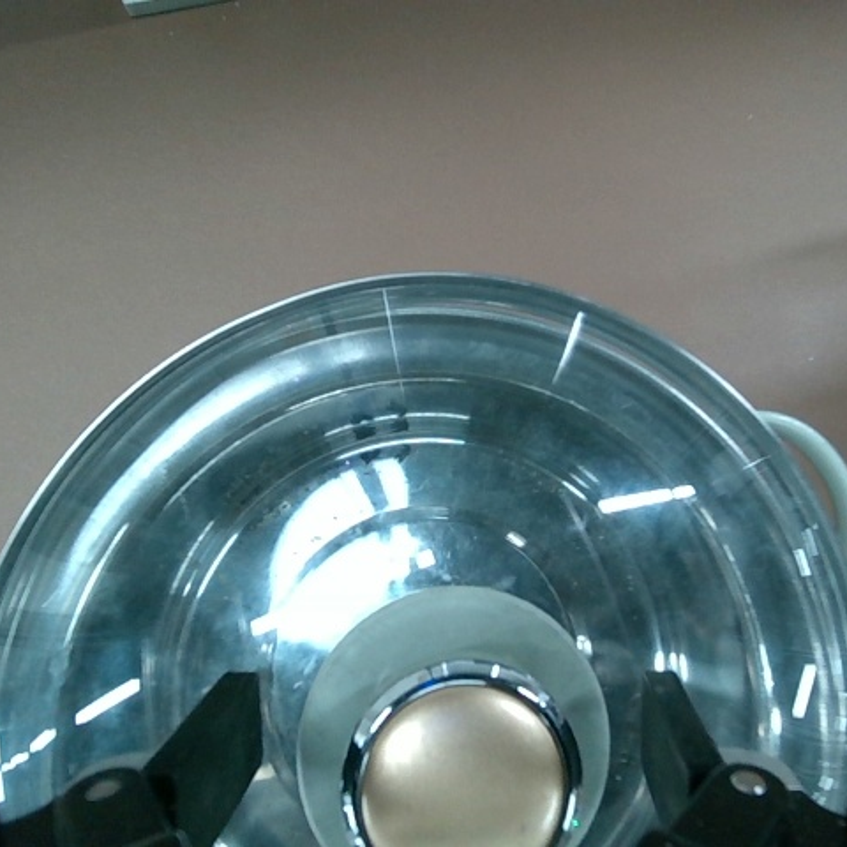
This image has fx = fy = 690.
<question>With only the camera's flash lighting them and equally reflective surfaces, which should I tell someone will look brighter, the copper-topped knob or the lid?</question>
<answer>The copper-topped knob.</answer>
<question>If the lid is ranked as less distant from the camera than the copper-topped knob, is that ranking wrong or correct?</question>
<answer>Wrong.</answer>
